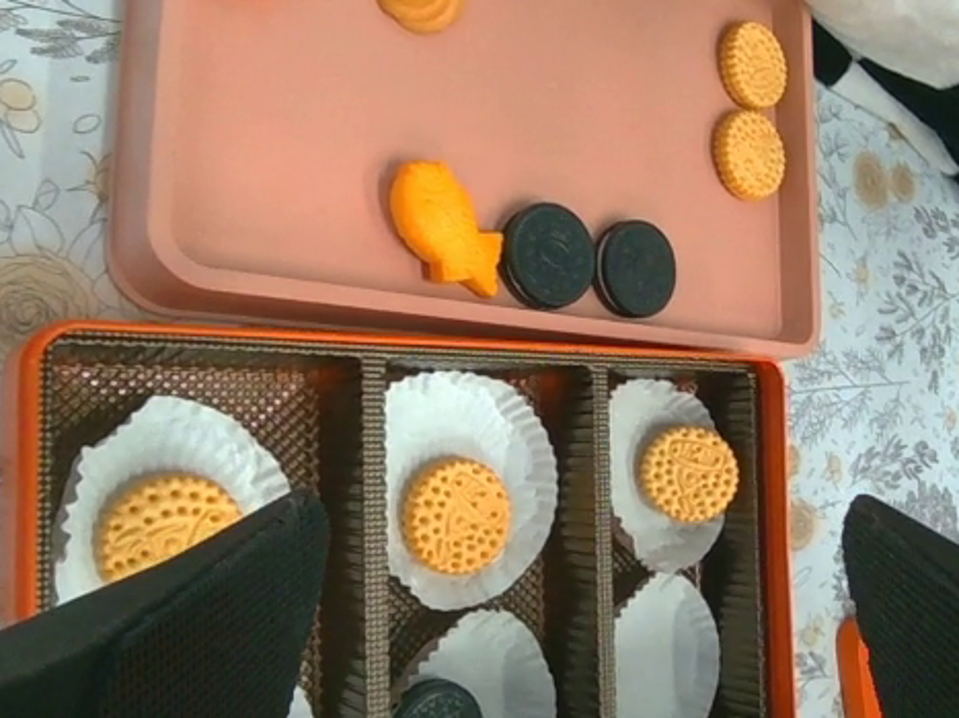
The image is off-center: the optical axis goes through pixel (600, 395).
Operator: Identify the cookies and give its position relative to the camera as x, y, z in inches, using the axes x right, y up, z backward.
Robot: (-2.3, -1.9, -14.4)
